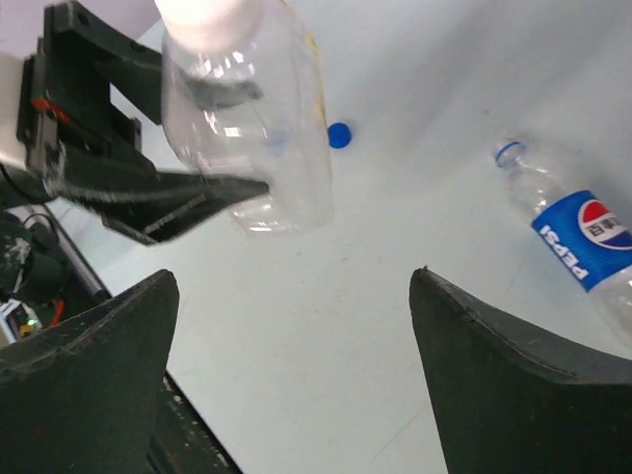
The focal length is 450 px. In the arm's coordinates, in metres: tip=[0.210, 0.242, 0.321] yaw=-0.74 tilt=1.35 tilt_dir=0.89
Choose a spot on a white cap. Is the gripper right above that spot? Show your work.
White cap: at (208, 5)
Where the gripper would land: (387, 384)
Error right in the picture: about -0.022 m
Error up in the picture: about 0.099 m
Picture right, in the arm's axes = (cos(yaw), sin(yaw)) = (cos(-0.74), sin(-0.74)) = (0.738, -0.674)
Picture up, in the arm's axes = (-sin(yaw), cos(yaw)) = (0.674, 0.738)
Move = error right * picture right + error up * picture up = -0.022 * (0.738, -0.674) + 0.099 * (0.674, 0.738) = (0.050, 0.088) m
Target = tip + move = (0.210, 0.242) + (0.050, 0.088) = (0.260, 0.330) m
Distance to move = sqrt(0.050^2 + 0.088^2) = 0.101 m
Lined up (within 0.02 m)? 0.101 >= 0.02, so no
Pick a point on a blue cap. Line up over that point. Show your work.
Blue cap: at (340, 135)
Where the gripper would land: (387, 384)
Error right in the picture: about -0.027 m
Error up in the picture: about 0.282 m
Picture right, in the arm's axes = (cos(yaw), sin(yaw)) = (cos(-0.74), sin(-0.74)) = (0.738, -0.674)
Picture up, in the arm's axes = (-sin(yaw), cos(yaw)) = (0.674, 0.738)
Move = error right * picture right + error up * picture up = -0.027 * (0.738, -0.674) + 0.282 * (0.674, 0.738) = (0.170, 0.226) m
Target = tip + move = (0.210, 0.242) + (0.170, 0.226) = (0.380, 0.468) m
Distance to move = sqrt(0.170^2 + 0.226^2) = 0.283 m
Lined up before moving (within 0.02 m)? 0.283 >= 0.02, so no
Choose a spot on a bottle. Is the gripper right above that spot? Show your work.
Bottle: at (242, 95)
Where the gripper would land: (387, 384)
Error right in the picture: about -0.027 m
Error up in the picture: about 0.096 m
Picture right, in the arm's axes = (cos(yaw), sin(yaw)) = (cos(-0.74), sin(-0.74)) = (0.738, -0.674)
Picture up, in the arm's axes = (-sin(yaw), cos(yaw)) = (0.674, 0.738)
Move = error right * picture right + error up * picture up = -0.027 * (0.738, -0.674) + 0.096 * (0.674, 0.738) = (0.045, 0.089) m
Target = tip + move = (0.210, 0.242) + (0.045, 0.089) = (0.255, 0.331) m
Distance to move = sqrt(0.045^2 + 0.089^2) = 0.100 m
Lined up (within 0.02 m)? 0.100 >= 0.02, so no
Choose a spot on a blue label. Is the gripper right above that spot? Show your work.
Blue label: at (591, 242)
Where the gripper would land: (387, 384)
Error right in the picture: about 0.185 m
Error up in the picture: about 0.098 m
Picture right, in the arm's axes = (cos(yaw), sin(yaw)) = (cos(-0.74), sin(-0.74)) = (0.738, -0.674)
Picture up, in the arm's axes = (-sin(yaw), cos(yaw)) = (0.674, 0.738)
Move = error right * picture right + error up * picture up = 0.185 * (0.738, -0.674) + 0.098 * (0.674, 0.738) = (0.203, -0.052) m
Target = tip + move = (0.210, 0.242) + (0.203, -0.052) = (0.413, 0.190) m
Distance to move = sqrt(0.203^2 + (-0.052)^2) = 0.210 m
Lined up (within 0.02 m)? 0.210 >= 0.02, so no
